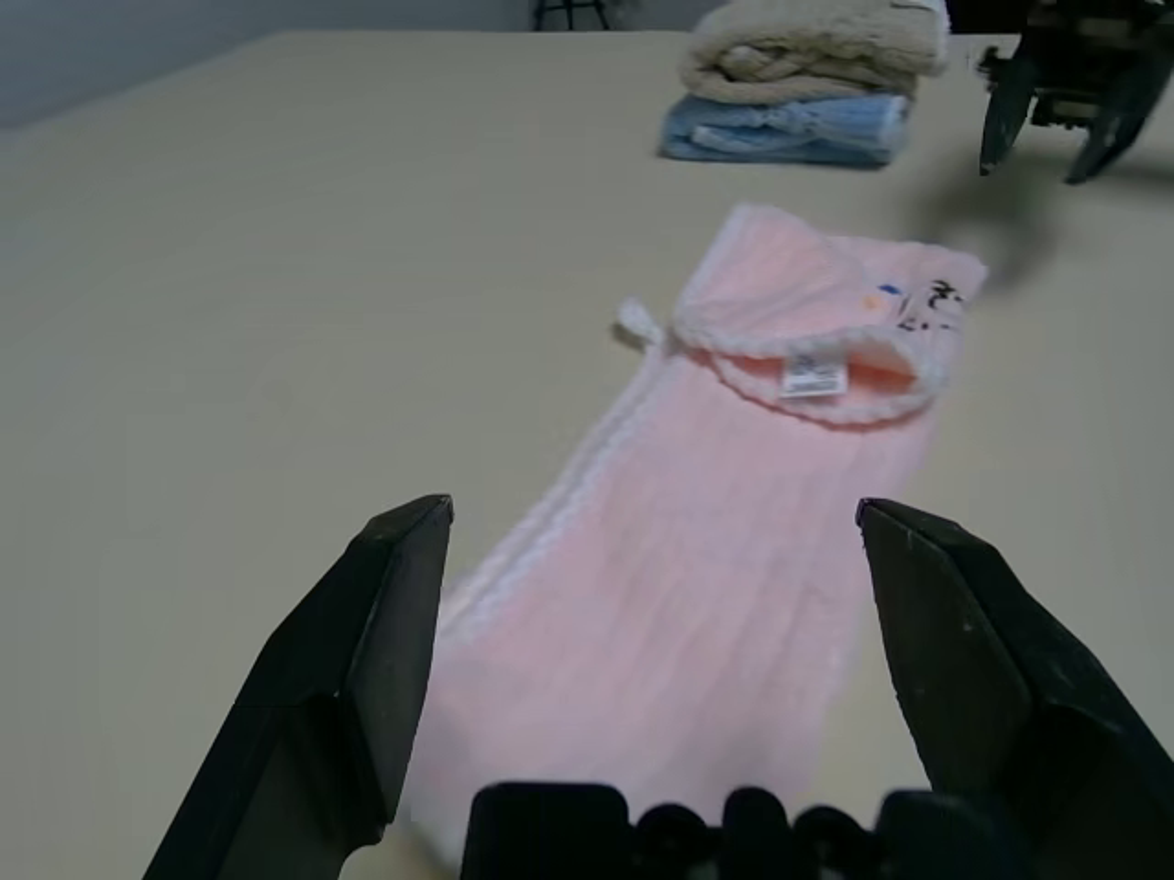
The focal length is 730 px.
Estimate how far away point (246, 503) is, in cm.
31.2
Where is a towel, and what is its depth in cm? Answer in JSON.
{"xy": [650, 640], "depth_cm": 23.6}
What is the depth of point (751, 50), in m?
0.485
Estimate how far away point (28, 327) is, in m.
0.454
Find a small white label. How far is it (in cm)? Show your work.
Location: (809, 374)
Endpoints: (783, 378), (847, 373)
Apparent span = √((847 − 783)² + (378 − 373)²) = 64 px
Physical span ≈ 2.6 cm
Depth = focal length × physical span / apparent span = 730 × 2.6 / 64 = 29.7 cm
